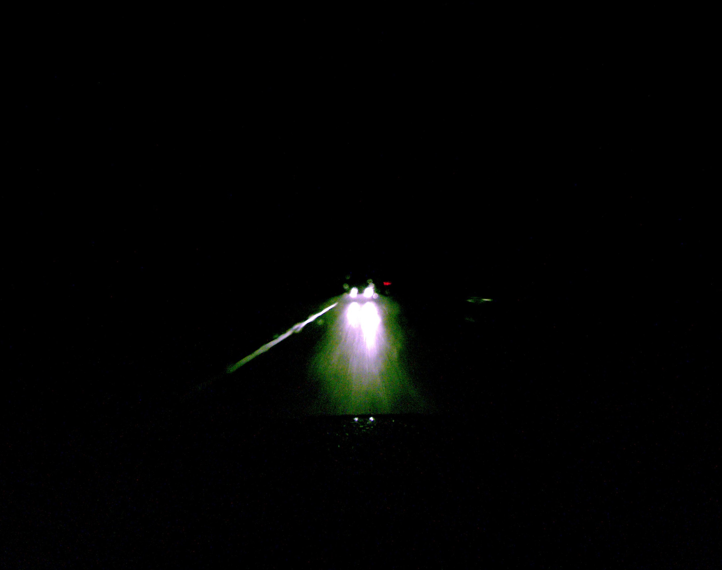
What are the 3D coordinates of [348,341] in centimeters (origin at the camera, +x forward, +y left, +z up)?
(765, 41, -162)

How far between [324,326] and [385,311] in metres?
5.42

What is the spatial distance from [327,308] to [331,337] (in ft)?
30.3

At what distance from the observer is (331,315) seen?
14270 millimetres

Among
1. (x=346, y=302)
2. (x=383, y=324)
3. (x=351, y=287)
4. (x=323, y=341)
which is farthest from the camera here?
(x=351, y=287)

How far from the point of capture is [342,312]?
15800 mm

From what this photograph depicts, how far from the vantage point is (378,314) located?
13.6 metres

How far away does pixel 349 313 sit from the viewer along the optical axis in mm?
15070

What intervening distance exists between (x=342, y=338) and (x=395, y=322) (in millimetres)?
3366

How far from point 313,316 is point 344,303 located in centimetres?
1017

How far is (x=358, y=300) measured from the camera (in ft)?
84.0

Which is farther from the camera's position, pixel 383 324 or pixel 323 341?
pixel 383 324

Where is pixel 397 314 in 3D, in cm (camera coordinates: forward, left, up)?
(1333, -187, -143)

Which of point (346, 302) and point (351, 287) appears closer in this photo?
point (346, 302)

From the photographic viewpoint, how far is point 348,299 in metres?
29.1

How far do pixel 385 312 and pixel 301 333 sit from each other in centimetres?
669

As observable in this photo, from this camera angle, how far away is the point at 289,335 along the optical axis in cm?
854

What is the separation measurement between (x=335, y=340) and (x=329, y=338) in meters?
0.56

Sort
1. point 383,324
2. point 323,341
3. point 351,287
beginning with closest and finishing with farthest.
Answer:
point 323,341, point 383,324, point 351,287

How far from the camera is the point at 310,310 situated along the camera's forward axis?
17190mm

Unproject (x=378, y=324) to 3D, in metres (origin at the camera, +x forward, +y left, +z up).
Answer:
(10.50, -0.65, -1.51)

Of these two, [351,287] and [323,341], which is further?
[351,287]

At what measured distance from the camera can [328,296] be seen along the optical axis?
1295 inches
